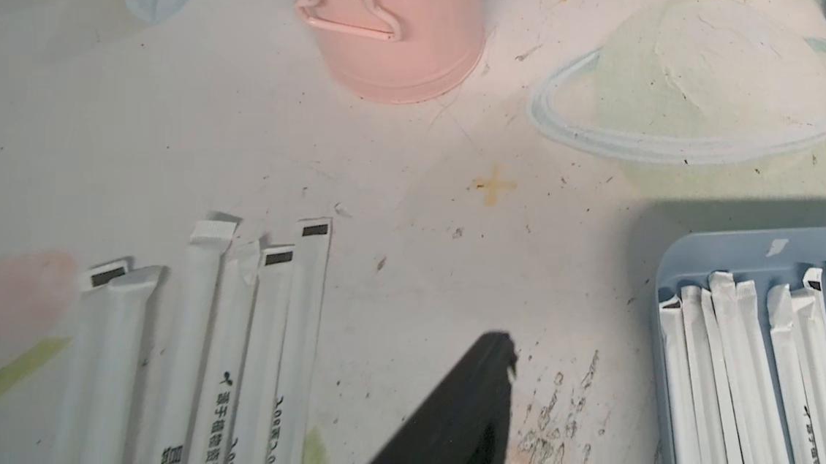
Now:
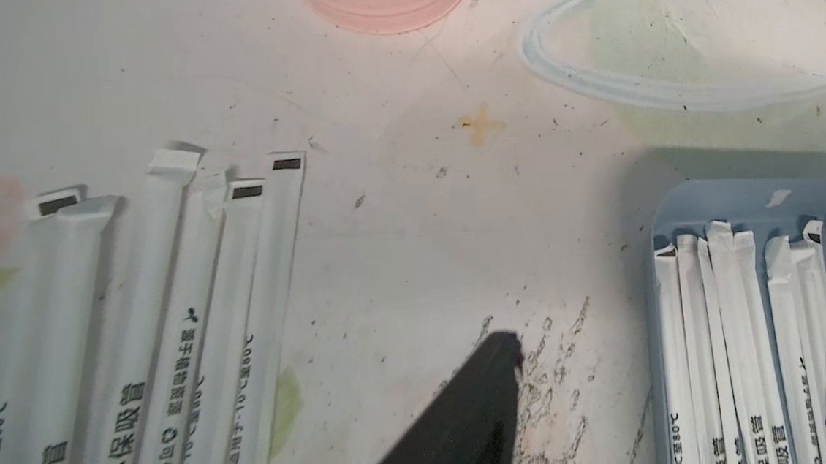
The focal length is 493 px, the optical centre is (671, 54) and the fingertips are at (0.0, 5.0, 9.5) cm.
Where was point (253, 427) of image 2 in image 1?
out of view
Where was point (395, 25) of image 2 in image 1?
[415, 94]
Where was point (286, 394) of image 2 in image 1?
[312, 454]
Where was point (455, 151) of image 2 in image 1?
[470, 212]
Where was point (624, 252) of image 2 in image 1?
[631, 305]
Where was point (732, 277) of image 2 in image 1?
[735, 327]
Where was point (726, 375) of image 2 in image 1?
[733, 425]
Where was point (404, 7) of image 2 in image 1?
[423, 78]
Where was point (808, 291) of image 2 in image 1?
[810, 338]
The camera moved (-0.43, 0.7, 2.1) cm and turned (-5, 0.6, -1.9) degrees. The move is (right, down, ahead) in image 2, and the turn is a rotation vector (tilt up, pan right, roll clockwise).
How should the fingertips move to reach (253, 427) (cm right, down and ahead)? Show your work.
Match in image 1: out of view, so can't triangulate
Depth ≈ 18.5 cm
Right of the camera ≈ -15.8 cm
Down from the camera ≈ 13.1 cm
Offset = (right, down, depth) − fingertips = (-15.8, 13.1, 18.5) − (0.0, 5.0, 9.5) = (-15.8, 8.1, 9.0) cm
Would the fingertips close on that exact spot? no
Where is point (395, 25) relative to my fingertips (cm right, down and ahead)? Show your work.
Match in image 1: (415, 94)
Lens distortion: small, but non-square pixels can throw off triangulation
Depth ≈ 27.1 cm
Right of the camera = (x − centre x) × depth / focal length = (395 − 671) × 27.1 / 493 = -15.2 cm
Down from the camera = (y − centre y) × depth / focal length = (25 − 54) × 27.1 / 493 = -1.6 cm
Offset = (right, down, depth) − fingertips = (-15.2, -1.6, 27.1) − (0.0, 5.0, 9.5) = (-15.2, -6.6, 17.6) cm
Would the fingertips close on that exact spot? no
